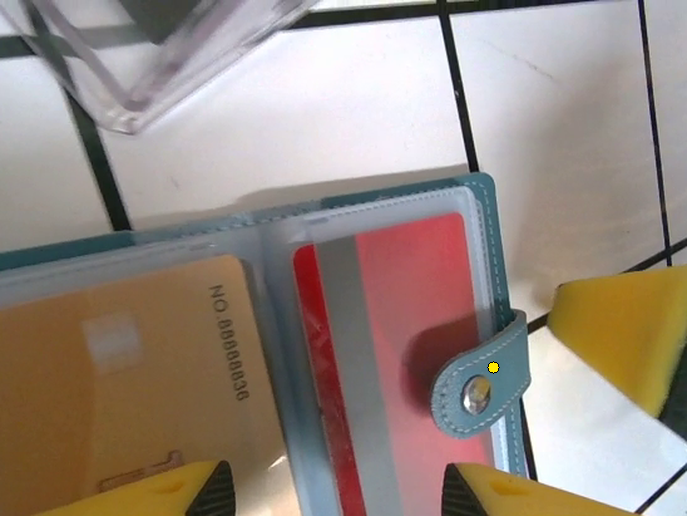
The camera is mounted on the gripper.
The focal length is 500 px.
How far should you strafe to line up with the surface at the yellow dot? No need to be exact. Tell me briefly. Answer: Just about 4 cm to the right.
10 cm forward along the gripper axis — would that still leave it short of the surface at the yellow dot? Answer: No.
